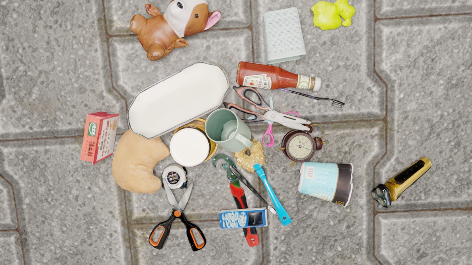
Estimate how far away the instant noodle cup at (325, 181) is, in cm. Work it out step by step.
Edge pixels: (298, 184), (352, 184)
Real span across the view ~ 13.6 cm
Span in the image = 352 - 298 = 54 px
Focal length ~ 340 px
Distance = focal length * real span / span in the image = 340 * 13.6 / 54 = 85.6 cm
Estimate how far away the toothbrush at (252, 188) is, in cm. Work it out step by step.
Edge pixels: (229, 166), (275, 214)
Real span across the view ~ 17.4 cm
Span in the image = sqrt((275 - 229)**2 + (214 - 166)**2) = 66 px
Distance = focal length * real span / span in the image = 340 * 17.4 / 66 = 89.6 cm
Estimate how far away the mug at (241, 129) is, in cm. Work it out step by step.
Edge pixels: (210, 113), (249, 148)
Real span across the view ~ 12.4 cm
Span in the image = sqrt((249 - 210)**2 + (148 - 113)**2) = 52 px
Distance = focal length * real span / span in the image = 340 * 12.4 / 52 = 81.1 cm
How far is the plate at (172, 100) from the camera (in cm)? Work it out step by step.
Edge pixels: (128, 124), (226, 74)
Real span across the view ~ 26.8 cm
Span in the image = sqrt((226 - 128)**2 + (124 - 74)**2) = 110 px
Distance = focal length * real span / span in the image = 340 * 26.8 / 110 = 82.8 cm
